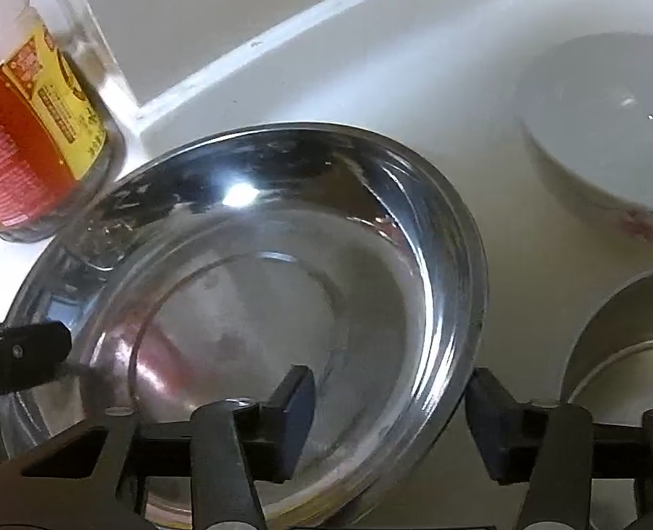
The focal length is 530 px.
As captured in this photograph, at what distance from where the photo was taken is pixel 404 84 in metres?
0.343

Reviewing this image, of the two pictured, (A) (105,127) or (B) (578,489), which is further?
(A) (105,127)

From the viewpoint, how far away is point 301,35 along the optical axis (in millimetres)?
313

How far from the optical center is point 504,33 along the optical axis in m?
0.360

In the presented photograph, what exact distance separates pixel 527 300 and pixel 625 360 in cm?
5.0

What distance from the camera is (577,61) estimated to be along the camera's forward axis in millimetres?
228

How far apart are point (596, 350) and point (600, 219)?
0.157ft

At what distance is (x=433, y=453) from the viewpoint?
19.4 cm

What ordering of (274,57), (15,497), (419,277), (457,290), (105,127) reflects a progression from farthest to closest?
(105,127) > (274,57) > (419,277) > (457,290) > (15,497)

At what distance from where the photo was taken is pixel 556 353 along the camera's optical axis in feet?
0.674

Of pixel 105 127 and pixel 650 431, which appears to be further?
pixel 105 127

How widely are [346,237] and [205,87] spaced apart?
15.0cm

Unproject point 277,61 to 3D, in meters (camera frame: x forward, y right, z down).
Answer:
(0.313, -0.031, -0.122)

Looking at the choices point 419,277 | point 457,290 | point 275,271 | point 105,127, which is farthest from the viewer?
point 105,127

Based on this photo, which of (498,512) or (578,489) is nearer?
(578,489)

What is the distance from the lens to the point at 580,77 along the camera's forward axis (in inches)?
8.94

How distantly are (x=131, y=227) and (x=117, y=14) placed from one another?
11.9 centimetres

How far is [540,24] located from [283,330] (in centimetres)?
31.4

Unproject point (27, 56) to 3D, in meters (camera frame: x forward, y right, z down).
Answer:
(0.274, -0.180, -0.121)

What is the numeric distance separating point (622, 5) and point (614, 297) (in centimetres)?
32.9

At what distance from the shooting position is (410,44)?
0.362m

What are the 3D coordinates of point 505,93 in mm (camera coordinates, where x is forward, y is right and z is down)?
(315, 109, -107)

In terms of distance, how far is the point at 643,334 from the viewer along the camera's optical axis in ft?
0.613
